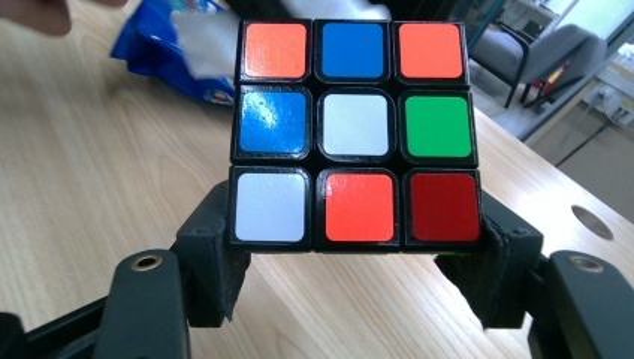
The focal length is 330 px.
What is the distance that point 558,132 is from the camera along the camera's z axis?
4.358 feet

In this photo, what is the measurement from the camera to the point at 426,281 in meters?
0.21

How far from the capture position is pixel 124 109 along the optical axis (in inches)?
8.62

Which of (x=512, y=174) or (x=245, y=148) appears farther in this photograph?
(x=512, y=174)

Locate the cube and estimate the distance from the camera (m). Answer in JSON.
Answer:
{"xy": [358, 135], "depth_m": 0.076}

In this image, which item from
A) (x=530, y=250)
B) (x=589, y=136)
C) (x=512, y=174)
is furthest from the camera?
(x=589, y=136)

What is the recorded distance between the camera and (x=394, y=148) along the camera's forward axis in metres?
0.08

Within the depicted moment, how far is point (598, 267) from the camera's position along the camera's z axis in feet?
0.20

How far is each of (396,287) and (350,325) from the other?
44 millimetres

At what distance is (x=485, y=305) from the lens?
2.94 inches

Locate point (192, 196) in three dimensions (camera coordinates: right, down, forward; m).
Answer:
(-0.072, 0.010, 0.190)

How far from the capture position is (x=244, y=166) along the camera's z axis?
0.245 feet

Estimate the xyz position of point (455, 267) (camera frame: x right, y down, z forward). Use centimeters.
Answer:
(3.8, 2.4, 8.9)

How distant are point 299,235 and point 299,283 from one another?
0.11 metres

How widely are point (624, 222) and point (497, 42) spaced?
113.25 inches

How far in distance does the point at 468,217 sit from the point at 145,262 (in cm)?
6.9

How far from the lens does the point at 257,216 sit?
72mm

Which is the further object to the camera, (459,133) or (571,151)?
(571,151)
